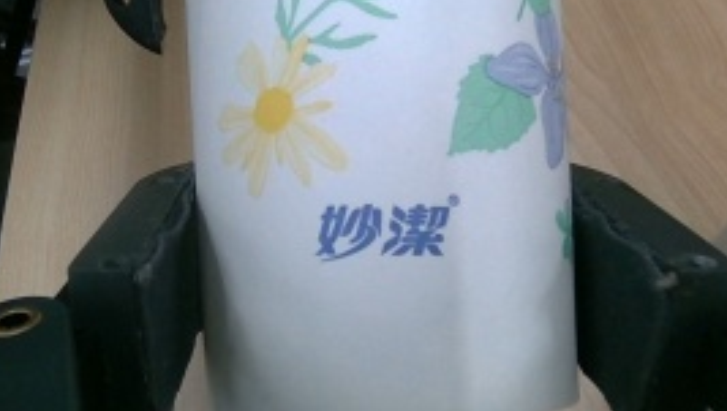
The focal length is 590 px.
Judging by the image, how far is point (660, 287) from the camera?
0.070 meters

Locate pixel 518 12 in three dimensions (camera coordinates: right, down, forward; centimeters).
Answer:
(2.0, -2.5, 7.8)

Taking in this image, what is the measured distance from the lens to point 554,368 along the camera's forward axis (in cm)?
8.1

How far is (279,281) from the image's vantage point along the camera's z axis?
77mm

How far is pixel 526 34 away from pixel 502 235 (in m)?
0.027

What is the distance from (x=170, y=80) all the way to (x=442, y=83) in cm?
22.5

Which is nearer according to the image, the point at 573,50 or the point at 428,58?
the point at 428,58

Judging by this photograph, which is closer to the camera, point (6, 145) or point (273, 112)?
point (273, 112)

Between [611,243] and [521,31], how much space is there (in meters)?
0.030

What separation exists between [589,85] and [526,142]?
0.188 m

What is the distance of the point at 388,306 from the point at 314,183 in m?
0.018

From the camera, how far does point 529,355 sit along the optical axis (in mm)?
78

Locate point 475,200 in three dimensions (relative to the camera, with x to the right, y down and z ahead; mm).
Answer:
(14, -1, 75)

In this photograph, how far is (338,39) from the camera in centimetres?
7.4

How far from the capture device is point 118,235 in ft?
0.239

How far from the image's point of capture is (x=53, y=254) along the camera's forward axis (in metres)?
0.228

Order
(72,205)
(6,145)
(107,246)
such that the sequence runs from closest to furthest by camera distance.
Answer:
(107,246)
(72,205)
(6,145)

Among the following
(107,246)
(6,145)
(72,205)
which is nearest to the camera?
(107,246)

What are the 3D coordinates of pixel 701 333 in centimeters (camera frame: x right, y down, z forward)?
(3.8, 1.5, 7.1)

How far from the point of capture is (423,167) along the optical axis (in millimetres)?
74

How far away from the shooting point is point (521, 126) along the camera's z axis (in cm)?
7.8

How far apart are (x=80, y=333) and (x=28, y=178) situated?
0.217 metres

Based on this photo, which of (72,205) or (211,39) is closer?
(211,39)
